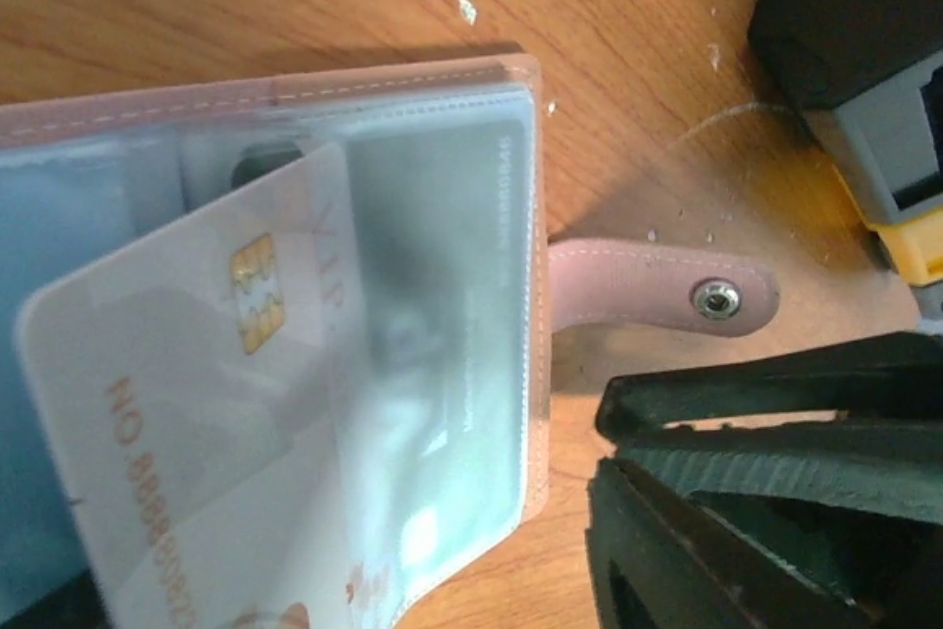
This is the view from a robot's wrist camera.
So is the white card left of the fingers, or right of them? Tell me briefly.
Going by the photo, left.
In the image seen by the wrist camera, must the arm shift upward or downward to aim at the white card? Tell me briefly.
Up from the camera's view.
